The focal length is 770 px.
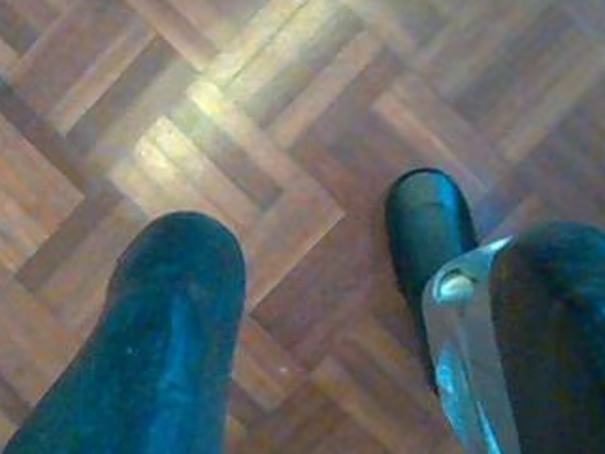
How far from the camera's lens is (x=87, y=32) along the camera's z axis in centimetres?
65.3

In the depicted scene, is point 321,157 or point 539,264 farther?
point 321,157

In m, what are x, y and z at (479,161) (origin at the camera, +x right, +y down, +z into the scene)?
(0.148, -0.056, 0.634)

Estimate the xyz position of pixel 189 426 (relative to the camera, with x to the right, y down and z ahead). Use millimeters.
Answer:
(-9, 16, 62)

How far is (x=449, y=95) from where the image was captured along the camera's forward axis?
2.071ft

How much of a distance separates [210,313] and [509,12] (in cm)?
60.4

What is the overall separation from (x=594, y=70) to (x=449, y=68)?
120 mm

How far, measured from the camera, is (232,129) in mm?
651

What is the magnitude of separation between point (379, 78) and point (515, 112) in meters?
0.116

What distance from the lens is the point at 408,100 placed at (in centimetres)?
63.4

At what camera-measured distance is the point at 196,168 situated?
2.155 ft

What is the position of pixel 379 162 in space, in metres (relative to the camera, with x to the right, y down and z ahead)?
(0.065, -0.055, 0.644)

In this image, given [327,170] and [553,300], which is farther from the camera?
[327,170]

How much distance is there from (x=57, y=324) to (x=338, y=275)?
255 millimetres

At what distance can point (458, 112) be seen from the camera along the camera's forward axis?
2.072 ft

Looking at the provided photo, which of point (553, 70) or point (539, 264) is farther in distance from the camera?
point (553, 70)

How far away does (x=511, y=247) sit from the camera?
0.325 feet

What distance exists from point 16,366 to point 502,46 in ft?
1.672

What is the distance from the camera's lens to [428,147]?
0.637 metres

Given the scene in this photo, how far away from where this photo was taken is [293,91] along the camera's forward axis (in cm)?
64.3

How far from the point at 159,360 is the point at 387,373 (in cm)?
61.1
